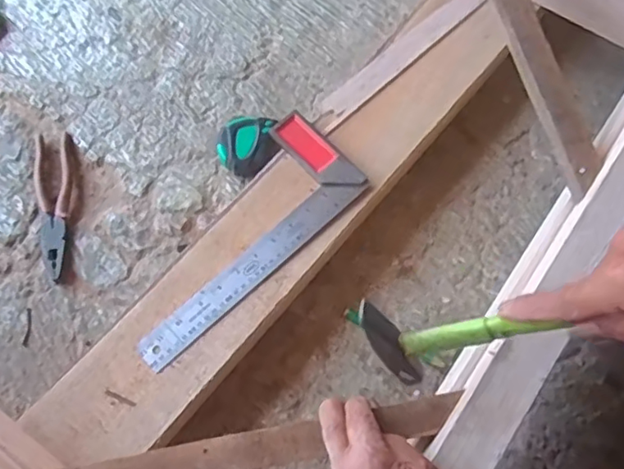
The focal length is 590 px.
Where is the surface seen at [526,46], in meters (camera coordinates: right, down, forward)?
(0.219, -0.192, 0.614)

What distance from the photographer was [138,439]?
1.862ft

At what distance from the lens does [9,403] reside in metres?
0.629

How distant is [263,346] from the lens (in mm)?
652

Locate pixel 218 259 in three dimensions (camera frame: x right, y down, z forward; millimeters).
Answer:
(-99, 27, 624)

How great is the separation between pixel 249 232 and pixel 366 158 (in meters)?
0.155

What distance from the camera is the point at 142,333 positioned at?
59.8 centimetres

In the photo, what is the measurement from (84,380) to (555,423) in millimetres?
488

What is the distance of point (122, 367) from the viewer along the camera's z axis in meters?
0.589

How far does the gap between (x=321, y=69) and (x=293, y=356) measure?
37.0 cm

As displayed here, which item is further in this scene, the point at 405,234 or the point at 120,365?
the point at 405,234

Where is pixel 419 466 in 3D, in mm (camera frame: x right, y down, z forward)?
(78, 169, 434)

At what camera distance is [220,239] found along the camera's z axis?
2.074ft

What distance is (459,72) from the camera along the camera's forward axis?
0.713m

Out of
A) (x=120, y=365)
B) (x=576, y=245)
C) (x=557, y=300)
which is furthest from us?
(x=120, y=365)

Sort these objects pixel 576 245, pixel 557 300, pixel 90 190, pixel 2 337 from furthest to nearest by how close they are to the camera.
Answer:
pixel 90 190, pixel 2 337, pixel 576 245, pixel 557 300

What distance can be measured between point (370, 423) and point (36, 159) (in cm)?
53.5

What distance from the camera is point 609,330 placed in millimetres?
374

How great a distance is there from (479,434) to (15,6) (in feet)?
2.608

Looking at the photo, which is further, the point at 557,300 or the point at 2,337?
the point at 2,337

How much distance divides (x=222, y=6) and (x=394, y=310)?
1.550ft

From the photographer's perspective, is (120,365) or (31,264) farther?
(31,264)

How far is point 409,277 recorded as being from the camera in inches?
27.14
